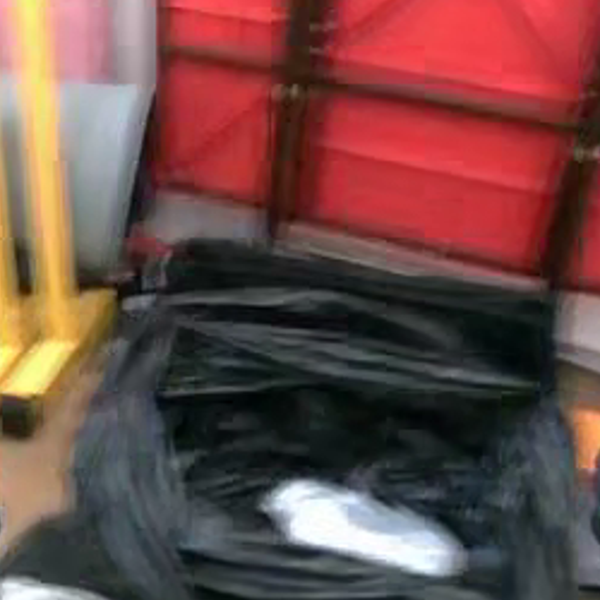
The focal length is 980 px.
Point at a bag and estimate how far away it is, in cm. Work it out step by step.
Position in the image: (330, 495)
Opposite edges: (76, 456), (567, 535)
Size in pixels = √((567 − 76)² + (535 − 456)²) = 497 px
Real size ≈ 49.0 cm
Depth = focal length × real size ÷ size in pixels = 980 × 49.0 ÷ 497 = 96.6 cm
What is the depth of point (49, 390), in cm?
140.0
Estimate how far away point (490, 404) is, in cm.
103.8
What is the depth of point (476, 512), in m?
1.09
